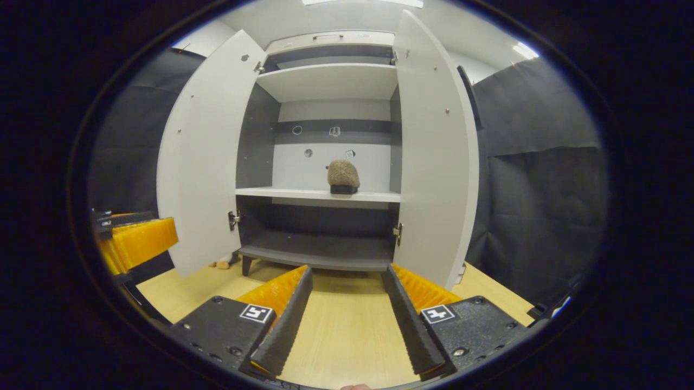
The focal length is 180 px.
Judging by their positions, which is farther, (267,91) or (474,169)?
(267,91)

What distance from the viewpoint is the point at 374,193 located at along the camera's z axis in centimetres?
45.6

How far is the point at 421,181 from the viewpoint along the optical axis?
278 mm

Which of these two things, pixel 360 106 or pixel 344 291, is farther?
pixel 360 106

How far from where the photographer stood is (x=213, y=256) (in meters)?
0.31

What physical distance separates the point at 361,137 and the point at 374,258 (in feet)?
1.65

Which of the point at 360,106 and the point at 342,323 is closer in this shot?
the point at 342,323

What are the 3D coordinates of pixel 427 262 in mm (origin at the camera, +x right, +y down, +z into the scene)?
(119, 107, 224)

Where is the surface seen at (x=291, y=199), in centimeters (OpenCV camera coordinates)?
(-22.6, -0.1, 67.6)

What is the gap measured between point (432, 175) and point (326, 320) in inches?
15.78

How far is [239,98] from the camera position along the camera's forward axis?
0.35 metres

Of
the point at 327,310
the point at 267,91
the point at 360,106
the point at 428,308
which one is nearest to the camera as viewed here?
the point at 428,308

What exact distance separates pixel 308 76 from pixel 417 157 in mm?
482

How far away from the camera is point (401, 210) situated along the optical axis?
381 millimetres

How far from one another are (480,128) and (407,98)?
94.8cm

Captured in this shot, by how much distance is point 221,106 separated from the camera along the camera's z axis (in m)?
0.29

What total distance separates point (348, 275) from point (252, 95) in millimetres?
759

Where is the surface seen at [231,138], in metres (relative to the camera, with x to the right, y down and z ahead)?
(-0.326, -0.192, 0.378)

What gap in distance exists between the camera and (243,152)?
45.1 cm

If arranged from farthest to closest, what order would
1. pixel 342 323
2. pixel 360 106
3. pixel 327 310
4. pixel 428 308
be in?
1. pixel 360 106
2. pixel 327 310
3. pixel 342 323
4. pixel 428 308

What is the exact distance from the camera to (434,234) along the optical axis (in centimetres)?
21.6

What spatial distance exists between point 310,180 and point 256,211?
0.855 feet

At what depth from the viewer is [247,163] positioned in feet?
1.61
